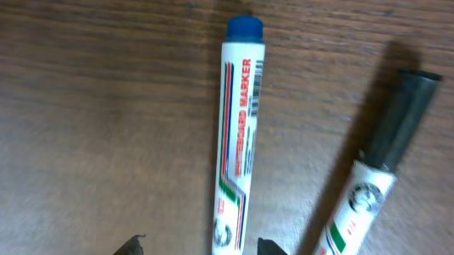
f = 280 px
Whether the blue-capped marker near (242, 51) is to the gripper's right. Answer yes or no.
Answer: yes
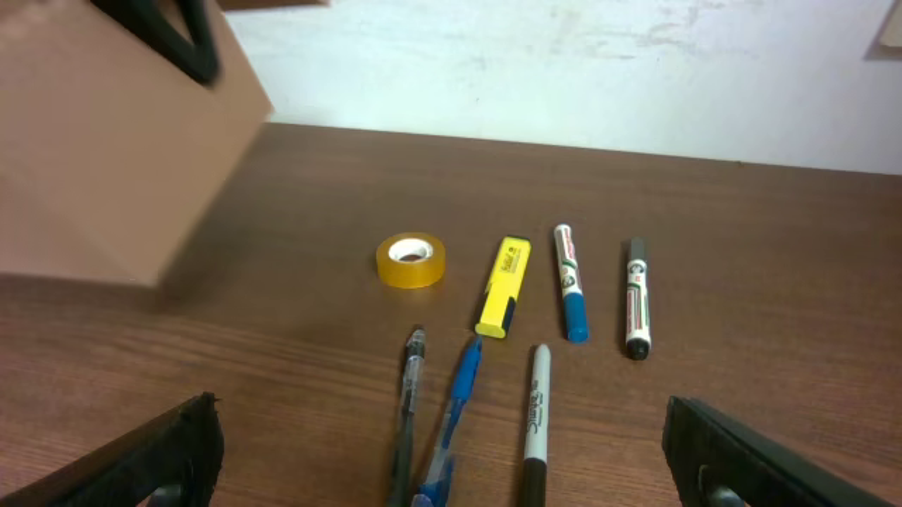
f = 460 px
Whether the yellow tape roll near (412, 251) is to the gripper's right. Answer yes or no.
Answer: no
